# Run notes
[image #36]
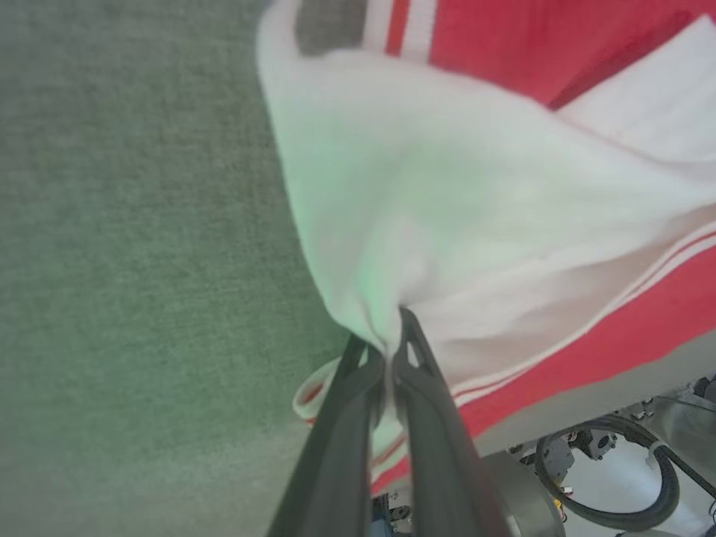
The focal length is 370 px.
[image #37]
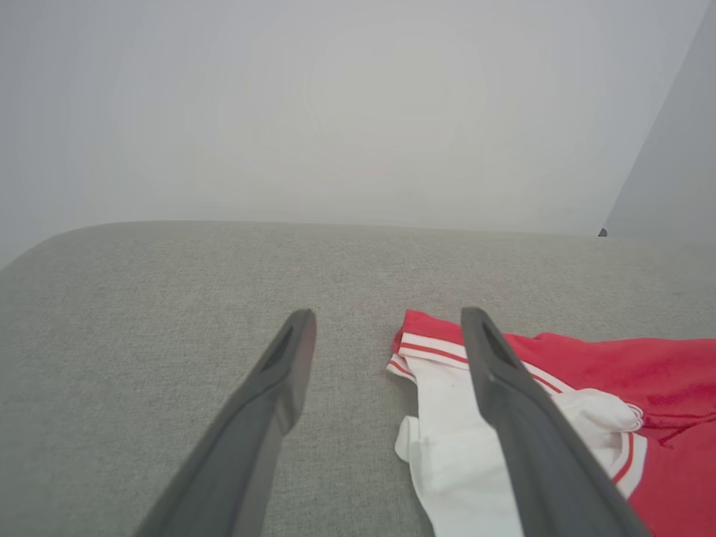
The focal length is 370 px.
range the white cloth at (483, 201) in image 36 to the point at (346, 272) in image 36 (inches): 1.6
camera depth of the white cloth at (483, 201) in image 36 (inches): 3.7
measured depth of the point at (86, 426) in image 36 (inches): 4.0
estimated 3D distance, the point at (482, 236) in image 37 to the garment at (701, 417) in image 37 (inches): 11.3
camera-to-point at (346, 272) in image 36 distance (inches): 3.7
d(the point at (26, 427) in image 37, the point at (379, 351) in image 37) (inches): 8.8
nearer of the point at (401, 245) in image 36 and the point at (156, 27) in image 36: point at (156, 27) in image 36
